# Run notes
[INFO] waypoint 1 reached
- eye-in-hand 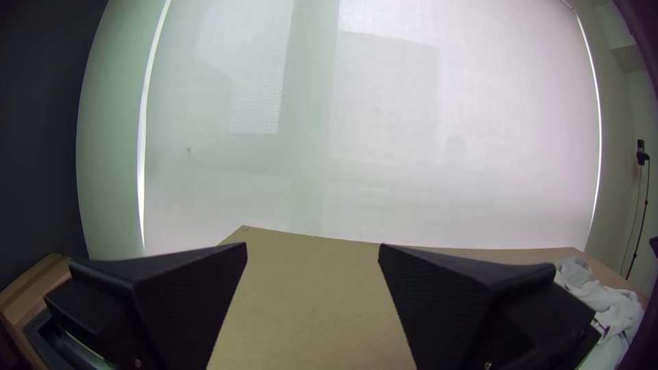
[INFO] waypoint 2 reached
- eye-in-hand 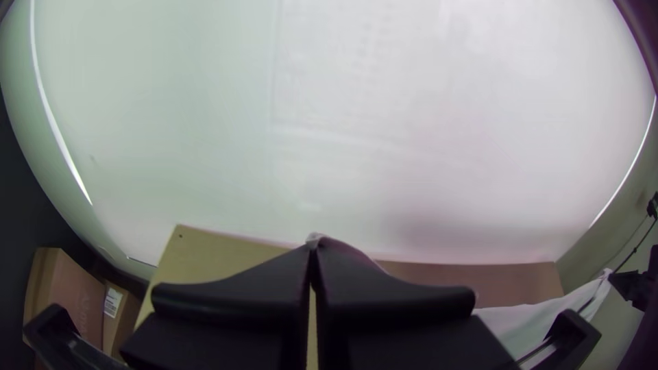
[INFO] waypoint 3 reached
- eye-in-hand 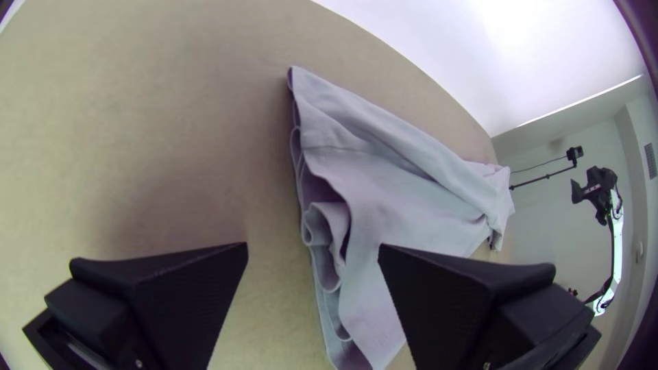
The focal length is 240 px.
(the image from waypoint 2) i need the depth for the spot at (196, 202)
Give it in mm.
Approximately 424 millimeters.

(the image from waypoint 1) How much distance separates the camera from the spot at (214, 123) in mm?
It's roughly 581 millimeters from the lens.

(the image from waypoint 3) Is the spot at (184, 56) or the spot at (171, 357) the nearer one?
The spot at (171, 357) is nearer.

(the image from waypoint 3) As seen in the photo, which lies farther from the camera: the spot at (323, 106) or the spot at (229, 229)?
Looks like the spot at (323, 106).

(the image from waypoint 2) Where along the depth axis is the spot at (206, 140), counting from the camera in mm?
325 millimeters or so.

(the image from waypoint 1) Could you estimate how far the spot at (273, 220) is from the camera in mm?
597 millimeters.

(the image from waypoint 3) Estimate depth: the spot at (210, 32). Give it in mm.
The camera is 131 millimeters from the spot at (210, 32).

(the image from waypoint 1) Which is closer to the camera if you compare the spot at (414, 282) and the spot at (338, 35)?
The closer one is the spot at (414, 282).

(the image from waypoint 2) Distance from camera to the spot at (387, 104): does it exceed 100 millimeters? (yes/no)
Yes

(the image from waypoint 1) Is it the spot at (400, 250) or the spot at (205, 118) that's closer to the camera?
Closer: the spot at (400, 250)

